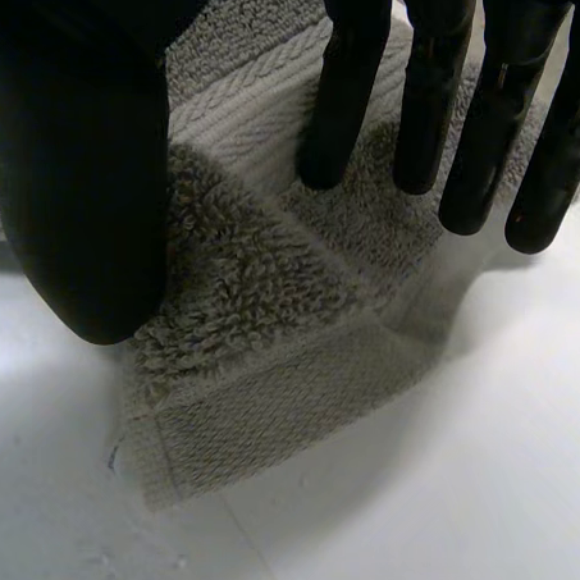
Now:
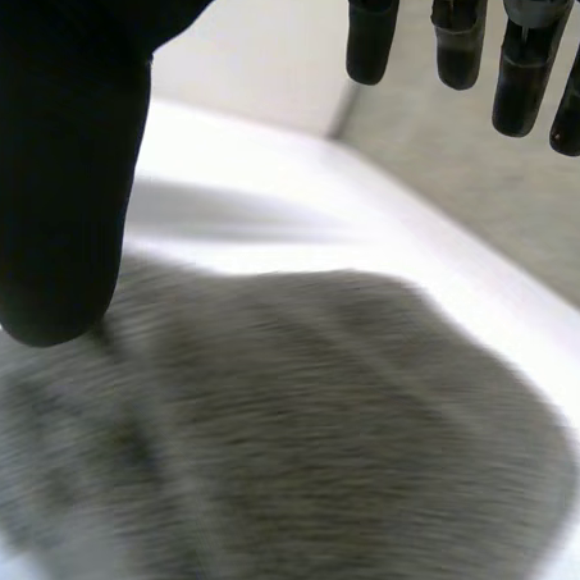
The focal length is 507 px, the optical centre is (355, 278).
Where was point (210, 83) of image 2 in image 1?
out of view
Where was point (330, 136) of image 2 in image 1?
out of view
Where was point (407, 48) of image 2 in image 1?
out of view
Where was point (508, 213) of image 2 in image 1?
out of view
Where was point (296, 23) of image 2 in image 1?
out of view
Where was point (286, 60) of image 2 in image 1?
out of view
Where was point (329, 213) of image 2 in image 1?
out of view
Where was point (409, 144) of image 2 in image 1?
out of view
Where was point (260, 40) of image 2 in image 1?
out of view
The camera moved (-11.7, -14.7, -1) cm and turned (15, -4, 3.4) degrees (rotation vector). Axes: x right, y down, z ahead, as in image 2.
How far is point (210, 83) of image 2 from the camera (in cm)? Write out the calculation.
In image 1: out of view, so can't triangulate
Depth by eye ≈ 72.2 cm
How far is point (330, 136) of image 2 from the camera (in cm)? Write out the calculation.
In image 1: out of view, so can't triangulate
Depth by eye ≈ 92.6 cm
